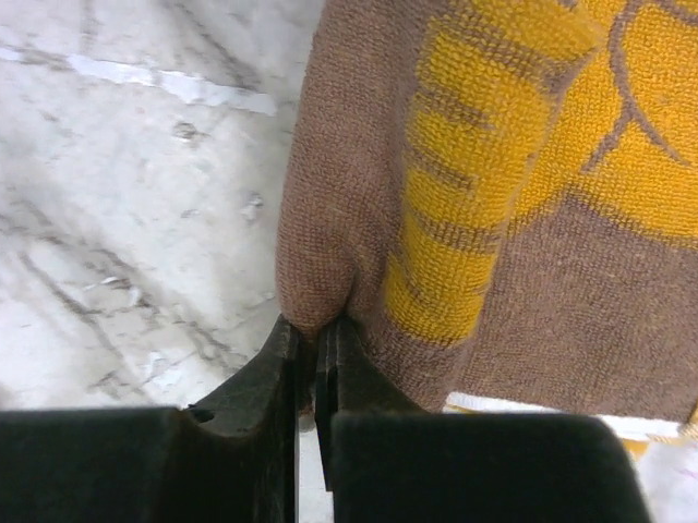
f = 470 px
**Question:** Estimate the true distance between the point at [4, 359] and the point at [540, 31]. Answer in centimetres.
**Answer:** 19.4cm

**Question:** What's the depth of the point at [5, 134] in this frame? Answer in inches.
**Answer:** 5.6in

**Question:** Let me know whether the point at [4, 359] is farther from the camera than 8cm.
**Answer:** Yep

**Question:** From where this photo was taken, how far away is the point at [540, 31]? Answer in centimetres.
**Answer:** 9.3cm

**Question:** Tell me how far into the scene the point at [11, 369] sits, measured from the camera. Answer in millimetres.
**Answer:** 166mm

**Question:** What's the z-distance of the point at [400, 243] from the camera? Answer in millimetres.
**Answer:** 117mm

